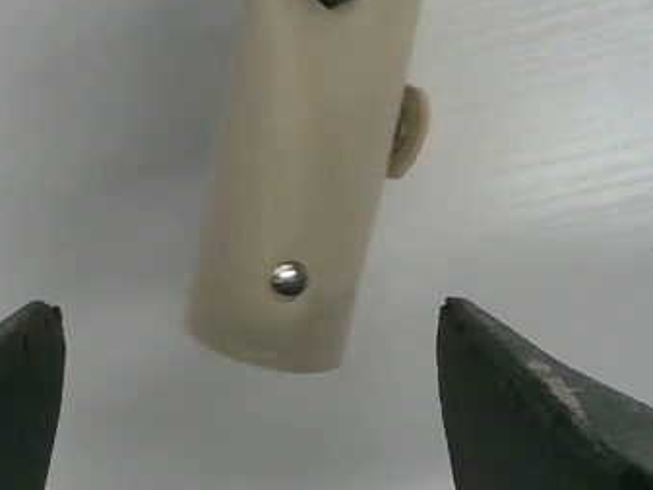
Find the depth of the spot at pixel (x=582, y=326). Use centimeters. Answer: 24.9 centimeters
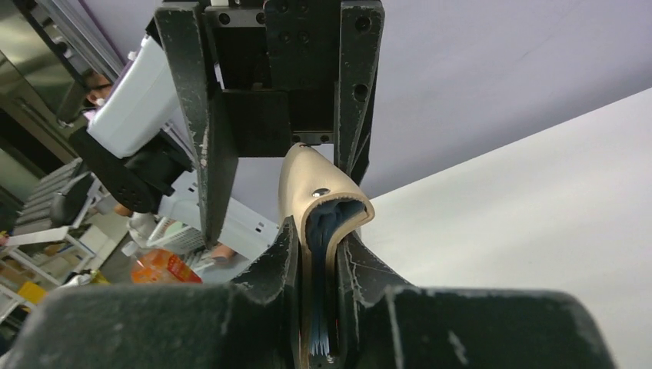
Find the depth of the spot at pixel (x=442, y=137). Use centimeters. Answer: 70.1 centimeters
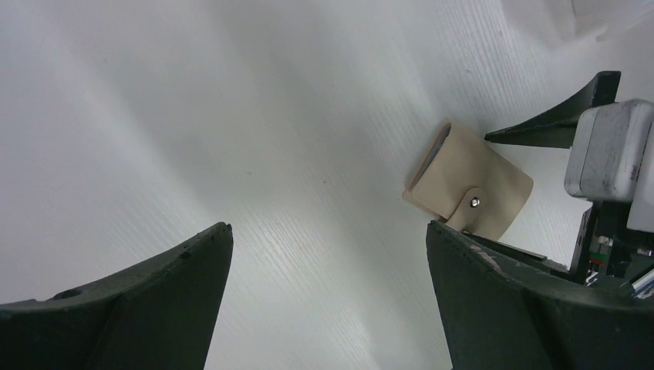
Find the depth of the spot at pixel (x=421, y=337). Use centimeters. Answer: 33.8 centimeters
